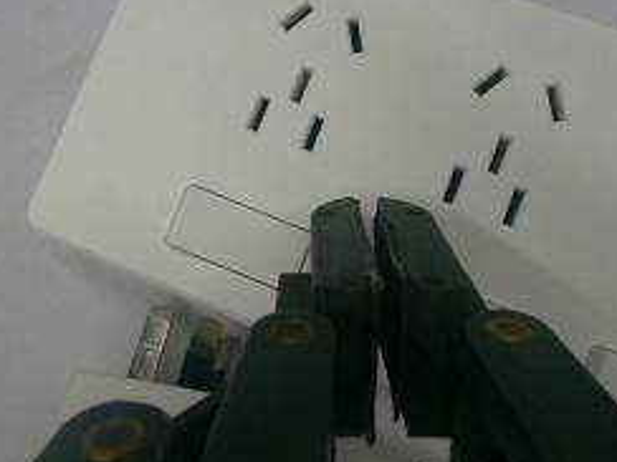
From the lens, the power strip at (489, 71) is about 112 millimeters away.
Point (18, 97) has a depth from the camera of 154 millimeters.
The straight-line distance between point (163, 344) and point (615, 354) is 98 millimeters.
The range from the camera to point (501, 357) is 63 millimeters.
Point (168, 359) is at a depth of 140 millimeters.
